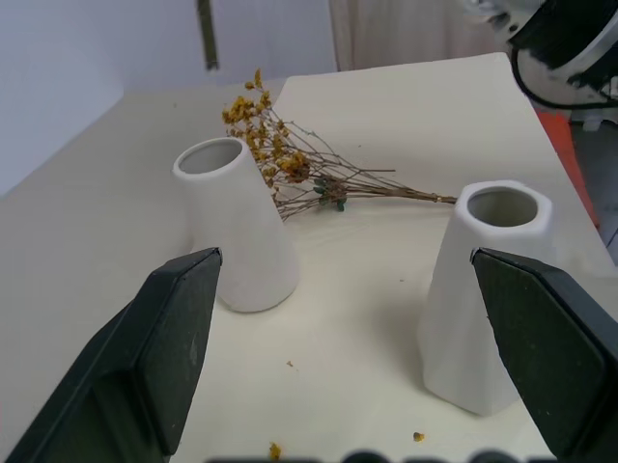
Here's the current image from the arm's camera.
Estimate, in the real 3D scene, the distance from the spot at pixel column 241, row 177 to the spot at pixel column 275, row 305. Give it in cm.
11.7 cm
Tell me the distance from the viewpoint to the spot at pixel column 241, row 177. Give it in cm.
26.5 cm
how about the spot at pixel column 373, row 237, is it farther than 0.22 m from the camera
yes
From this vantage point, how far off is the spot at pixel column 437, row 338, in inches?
8.7 in
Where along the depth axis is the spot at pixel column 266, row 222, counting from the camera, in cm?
29.4 cm
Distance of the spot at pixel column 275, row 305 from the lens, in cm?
32.3 cm
